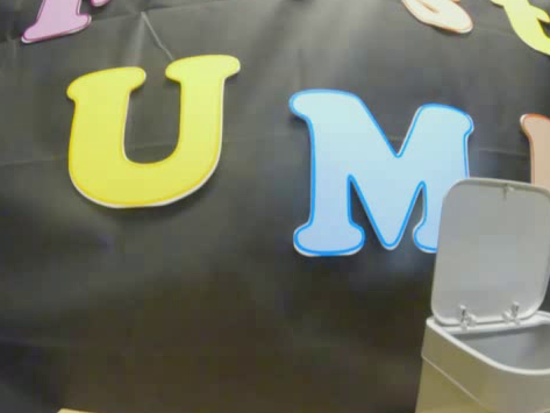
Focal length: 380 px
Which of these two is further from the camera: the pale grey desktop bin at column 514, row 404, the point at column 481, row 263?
The point at column 481, row 263.

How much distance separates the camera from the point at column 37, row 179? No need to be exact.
Roughly 0.60m from the viewpoint.

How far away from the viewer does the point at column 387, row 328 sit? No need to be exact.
Close to 0.61m.

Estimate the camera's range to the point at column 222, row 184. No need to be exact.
Looks like 0.62m.

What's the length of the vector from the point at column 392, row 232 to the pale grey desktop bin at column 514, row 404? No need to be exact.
Best guess: 0.41m.

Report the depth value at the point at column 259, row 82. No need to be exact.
The depth is 0.65m.

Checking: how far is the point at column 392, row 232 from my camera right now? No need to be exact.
It's roughly 0.62m from the lens.

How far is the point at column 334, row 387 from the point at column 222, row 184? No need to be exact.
Best guess: 0.46m.

